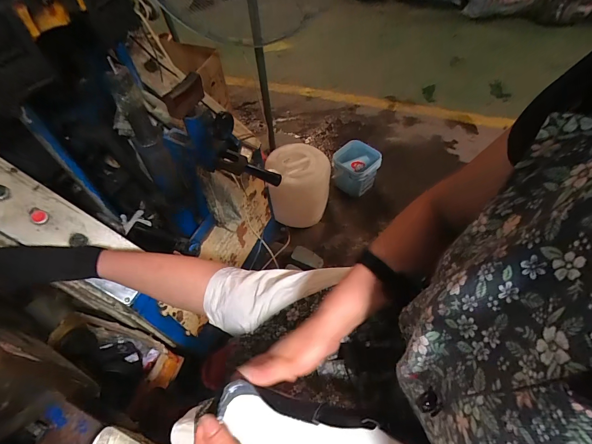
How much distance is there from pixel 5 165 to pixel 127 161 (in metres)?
0.283

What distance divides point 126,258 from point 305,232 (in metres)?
1.067

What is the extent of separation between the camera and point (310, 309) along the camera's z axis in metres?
0.517

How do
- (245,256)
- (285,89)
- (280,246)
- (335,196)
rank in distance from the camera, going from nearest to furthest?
1. (245,256)
2. (280,246)
3. (335,196)
4. (285,89)

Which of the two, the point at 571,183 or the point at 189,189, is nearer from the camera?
the point at 571,183

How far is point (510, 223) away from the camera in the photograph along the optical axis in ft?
0.779

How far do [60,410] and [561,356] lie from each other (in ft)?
2.431

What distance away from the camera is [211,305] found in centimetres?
56.9

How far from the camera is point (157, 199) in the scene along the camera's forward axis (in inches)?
36.34

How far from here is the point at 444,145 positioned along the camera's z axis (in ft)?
6.425

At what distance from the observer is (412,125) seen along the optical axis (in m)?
2.129

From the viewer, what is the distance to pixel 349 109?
227.4 cm

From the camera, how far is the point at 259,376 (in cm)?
35.6

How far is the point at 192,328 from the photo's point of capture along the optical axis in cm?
101.2

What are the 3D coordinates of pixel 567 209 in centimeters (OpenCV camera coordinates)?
(15.7, -0.7, 18.0)

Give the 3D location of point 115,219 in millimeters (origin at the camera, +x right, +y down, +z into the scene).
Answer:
(-502, -8, 871)

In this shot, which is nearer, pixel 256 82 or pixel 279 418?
pixel 279 418

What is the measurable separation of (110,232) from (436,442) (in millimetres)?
766

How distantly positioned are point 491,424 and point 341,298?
0.664 ft

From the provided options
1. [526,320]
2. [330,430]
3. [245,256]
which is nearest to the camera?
[526,320]

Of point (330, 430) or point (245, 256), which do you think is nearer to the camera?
point (330, 430)

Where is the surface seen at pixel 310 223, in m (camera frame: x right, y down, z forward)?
(0.079, 0.006, 1.658)

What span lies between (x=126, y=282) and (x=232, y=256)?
1.697 feet
